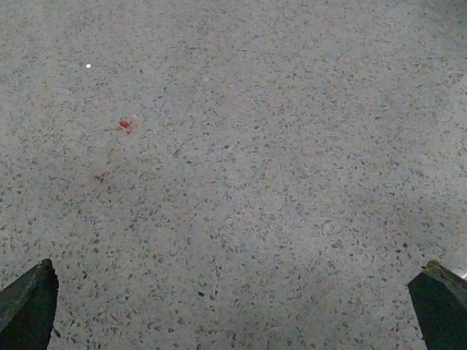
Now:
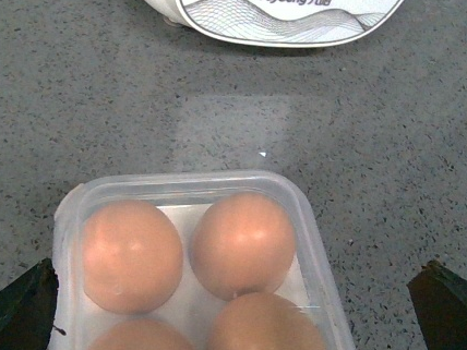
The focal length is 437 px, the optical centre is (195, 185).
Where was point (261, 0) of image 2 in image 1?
out of view
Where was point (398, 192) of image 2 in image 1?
out of view
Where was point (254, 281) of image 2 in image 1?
out of view
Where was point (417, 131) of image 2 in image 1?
out of view
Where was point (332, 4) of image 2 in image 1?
out of view
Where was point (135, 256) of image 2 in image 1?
out of view
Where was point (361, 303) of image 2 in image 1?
out of view
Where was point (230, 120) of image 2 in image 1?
out of view
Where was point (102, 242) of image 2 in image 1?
out of view
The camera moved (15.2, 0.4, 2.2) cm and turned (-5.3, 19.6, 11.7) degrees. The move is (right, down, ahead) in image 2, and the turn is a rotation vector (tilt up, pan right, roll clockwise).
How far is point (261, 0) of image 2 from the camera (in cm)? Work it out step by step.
Same point in image 1: out of view, so can't triangulate
Estimated depth ≈ 25.3 cm
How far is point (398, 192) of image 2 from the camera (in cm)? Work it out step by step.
Same point in image 1: out of view, so can't triangulate
Estimated depth ≈ 25.6 cm
